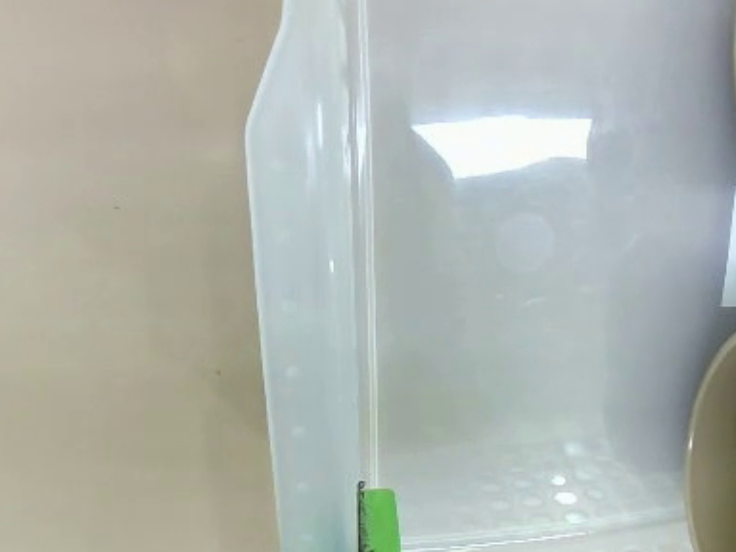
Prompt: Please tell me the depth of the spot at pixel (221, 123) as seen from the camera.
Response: 0.168 m.

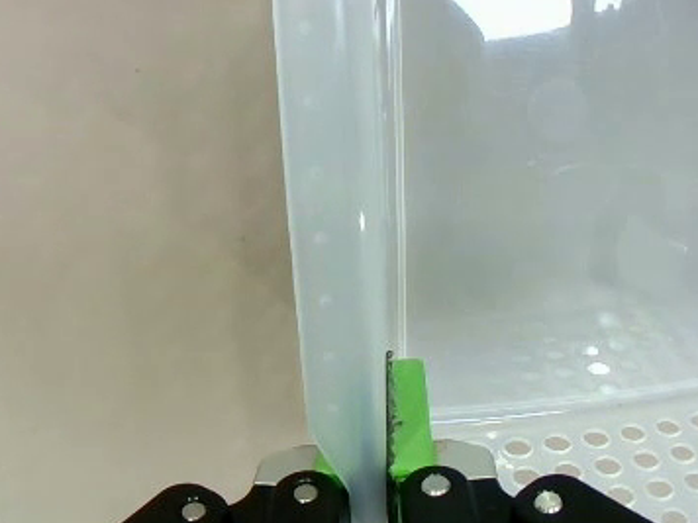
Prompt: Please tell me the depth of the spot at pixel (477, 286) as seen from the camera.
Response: 0.199 m.

